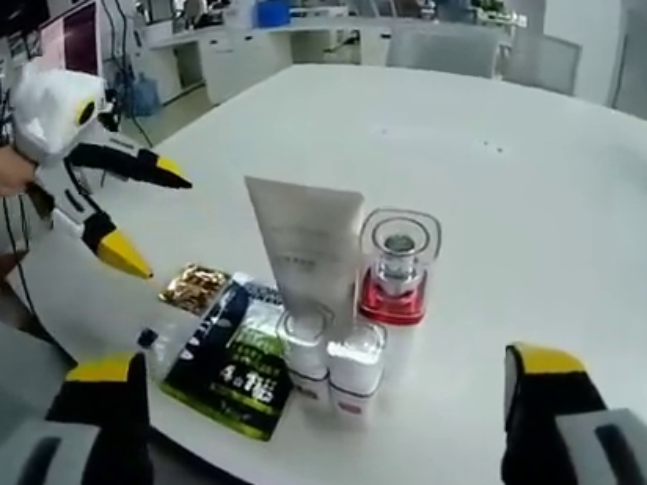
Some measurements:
What's the distance from my viewpoint to the point at (300, 21), in millimeters? -> About 2447 millimeters.
For the point at (540, 245) and the point at (354, 222), how much farther from the camera is the first, in millimeters? -> About 201 millimeters.
Say the depth of the point at (355, 266). Measure in millimeters. -> About 167 millimeters.
Quick one: depth of the point at (138, 46), in millimeters? -> About 2759 millimeters.
